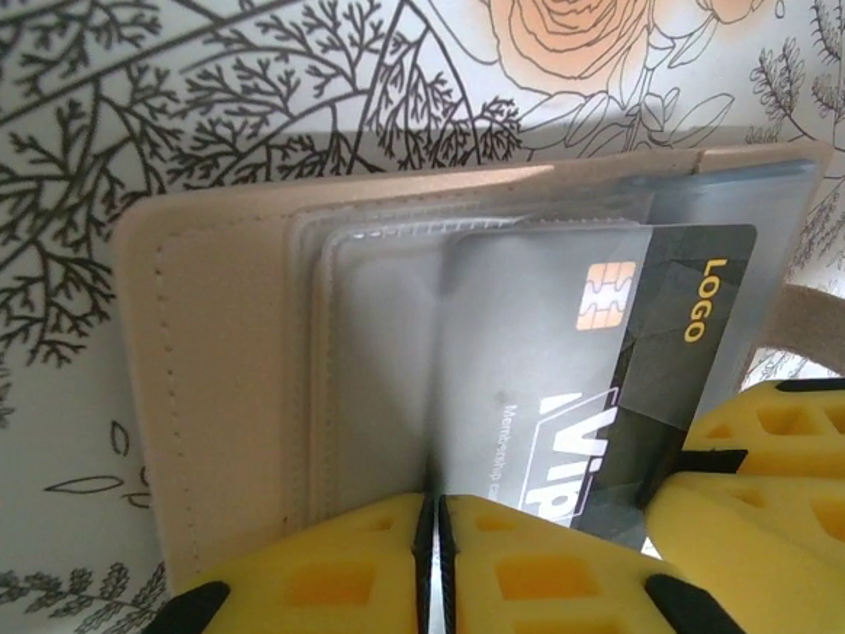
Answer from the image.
The gripper is over the tan wallet and must go to the grey credit card seen at (582, 332). Which way across the image should it move, left or right? Answer in JSON.
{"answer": "right"}
If a cursor moved straight across the picture from left to right, would it pass the grey credit card seen at (582, 332) before the tan wallet? Answer in JSON.
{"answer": "no"}
